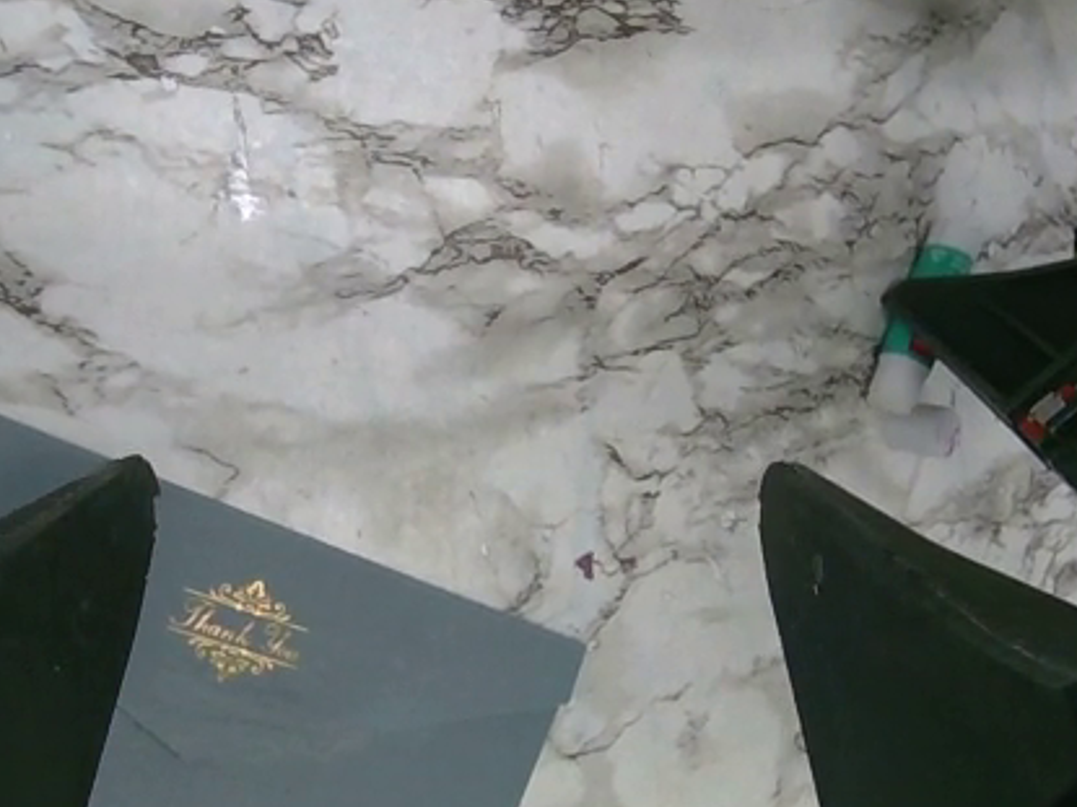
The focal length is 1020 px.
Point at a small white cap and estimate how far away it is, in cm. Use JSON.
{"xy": [922, 434], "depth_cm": 38.6}
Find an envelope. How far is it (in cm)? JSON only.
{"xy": [328, 735], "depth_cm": 27.1}
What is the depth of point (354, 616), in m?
0.27
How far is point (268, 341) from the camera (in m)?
0.25
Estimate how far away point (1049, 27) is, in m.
0.44
